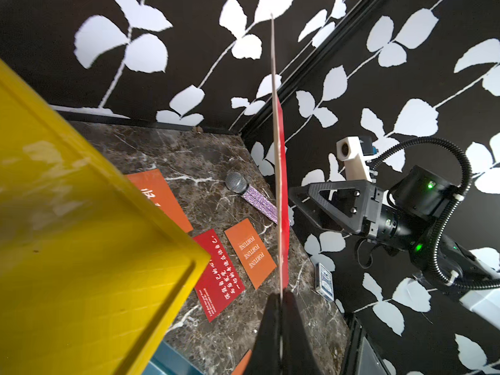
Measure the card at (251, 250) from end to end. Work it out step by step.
Physical size ~ 14.2 cm
Opposite edges: (237, 224), (266, 277)
Size in pixels = sqrt((266 - 237)**2 + (277 - 224)**2) = 60 px
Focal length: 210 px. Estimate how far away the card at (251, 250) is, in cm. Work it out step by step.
Distance = focal length * physical size / size in pixels = 210 * 14.2 / 60 = 49.7 cm
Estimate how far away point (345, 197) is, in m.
0.270
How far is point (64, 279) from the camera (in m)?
0.106
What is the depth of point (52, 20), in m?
0.283
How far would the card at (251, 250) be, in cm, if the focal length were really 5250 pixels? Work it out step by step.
Distance = focal length * physical size / size in pixels = 5250 * 14.2 / 60 = 1242.5 cm
